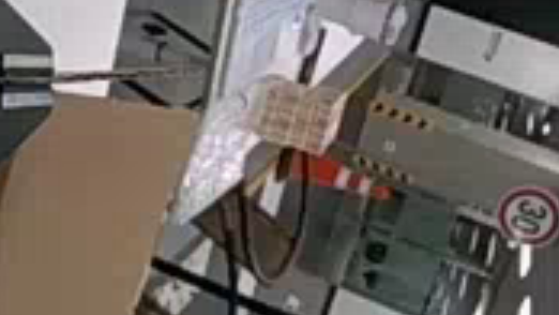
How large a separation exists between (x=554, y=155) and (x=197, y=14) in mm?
6801

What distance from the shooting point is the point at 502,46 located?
33.939 feet

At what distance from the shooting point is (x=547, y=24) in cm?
998.4

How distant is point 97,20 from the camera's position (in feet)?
1.717

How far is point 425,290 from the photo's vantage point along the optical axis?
463.59 inches

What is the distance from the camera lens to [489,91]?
10.645m

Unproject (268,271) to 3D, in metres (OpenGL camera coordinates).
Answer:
(-0.029, -0.335, -2.134)

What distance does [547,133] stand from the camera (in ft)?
34.444

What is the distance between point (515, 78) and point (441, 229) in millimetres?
2818

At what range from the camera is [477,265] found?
1150.2cm

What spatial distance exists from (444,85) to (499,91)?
0.855m

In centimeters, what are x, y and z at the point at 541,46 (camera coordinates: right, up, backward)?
(395.4, 166.9, -1012.0)

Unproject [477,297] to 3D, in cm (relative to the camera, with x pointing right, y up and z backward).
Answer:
(326.9, -228.9, -1154.5)

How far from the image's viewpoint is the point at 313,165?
499.4 cm

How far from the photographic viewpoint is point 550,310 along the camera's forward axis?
735.4 cm
